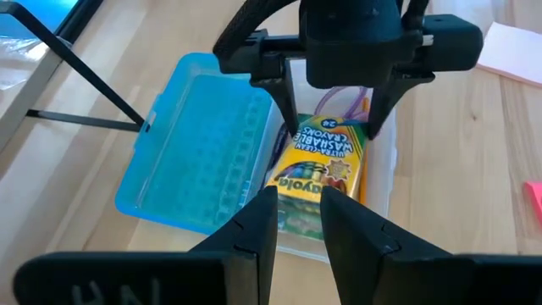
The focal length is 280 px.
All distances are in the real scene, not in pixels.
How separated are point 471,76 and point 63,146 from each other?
20.94 inches

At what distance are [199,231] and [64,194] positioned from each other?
0.188 m

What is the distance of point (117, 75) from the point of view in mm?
408

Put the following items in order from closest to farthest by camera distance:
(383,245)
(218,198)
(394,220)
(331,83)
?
(383,245)
(331,83)
(394,220)
(218,198)

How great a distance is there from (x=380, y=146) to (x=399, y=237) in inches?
10.06

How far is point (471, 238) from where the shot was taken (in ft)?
0.844

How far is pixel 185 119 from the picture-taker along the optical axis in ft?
1.140

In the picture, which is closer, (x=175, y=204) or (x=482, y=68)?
(x=175, y=204)

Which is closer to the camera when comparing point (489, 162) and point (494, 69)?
point (489, 162)

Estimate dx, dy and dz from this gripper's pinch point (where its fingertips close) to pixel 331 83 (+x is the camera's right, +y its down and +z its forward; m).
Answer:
(0.023, -0.060, 0.046)

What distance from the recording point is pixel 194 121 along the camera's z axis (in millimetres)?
344

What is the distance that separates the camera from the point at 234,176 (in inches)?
12.10

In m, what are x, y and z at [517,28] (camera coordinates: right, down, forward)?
(0.313, -0.163, 0.349)

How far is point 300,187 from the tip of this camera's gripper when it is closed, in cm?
10.5

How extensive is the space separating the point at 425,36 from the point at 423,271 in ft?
0.594

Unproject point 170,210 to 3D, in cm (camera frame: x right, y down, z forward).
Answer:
(-11.2, 6.1, 29.9)

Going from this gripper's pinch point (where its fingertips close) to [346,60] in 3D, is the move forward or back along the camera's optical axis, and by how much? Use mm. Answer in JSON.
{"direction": "forward", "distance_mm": 34}

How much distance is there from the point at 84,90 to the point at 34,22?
0.222 metres

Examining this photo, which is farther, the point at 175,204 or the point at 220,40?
the point at 175,204

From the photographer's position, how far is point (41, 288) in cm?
3.6

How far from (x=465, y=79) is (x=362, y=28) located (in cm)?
27.2

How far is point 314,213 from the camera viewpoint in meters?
0.214

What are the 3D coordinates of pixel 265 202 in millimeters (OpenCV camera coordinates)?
(-3, 16, 89)

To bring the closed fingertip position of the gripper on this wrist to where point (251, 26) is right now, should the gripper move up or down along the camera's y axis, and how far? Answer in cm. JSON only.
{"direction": "up", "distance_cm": 10.2}

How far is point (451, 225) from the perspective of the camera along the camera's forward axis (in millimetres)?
264

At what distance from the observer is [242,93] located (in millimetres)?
355

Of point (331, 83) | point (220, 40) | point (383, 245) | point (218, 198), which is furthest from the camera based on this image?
point (218, 198)
